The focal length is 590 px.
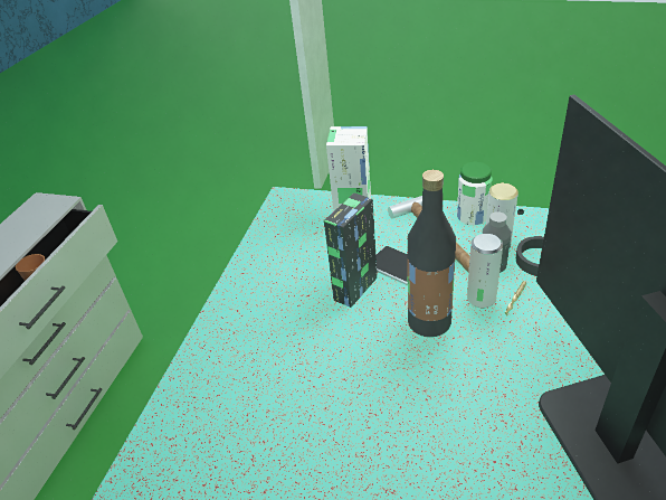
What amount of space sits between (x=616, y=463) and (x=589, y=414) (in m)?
0.080

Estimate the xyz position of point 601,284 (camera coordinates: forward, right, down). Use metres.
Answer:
(0.764, 0.362, 0.047)

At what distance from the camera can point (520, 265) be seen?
1094 mm

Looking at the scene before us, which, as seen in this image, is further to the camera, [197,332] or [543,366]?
[197,332]

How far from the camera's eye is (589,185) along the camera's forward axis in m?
0.743

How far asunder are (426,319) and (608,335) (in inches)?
11.47

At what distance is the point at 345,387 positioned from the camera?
3.047 feet

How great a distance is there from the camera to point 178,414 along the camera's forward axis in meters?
0.924

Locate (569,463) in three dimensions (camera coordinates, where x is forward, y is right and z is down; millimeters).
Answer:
(791, 327, 296)

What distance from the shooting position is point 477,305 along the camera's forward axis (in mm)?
1023

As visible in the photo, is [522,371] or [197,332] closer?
[522,371]

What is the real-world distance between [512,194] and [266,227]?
1.696ft

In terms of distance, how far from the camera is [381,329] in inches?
39.92

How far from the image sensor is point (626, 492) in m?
0.741

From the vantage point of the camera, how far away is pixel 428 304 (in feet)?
3.084

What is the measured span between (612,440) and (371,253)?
0.493 metres

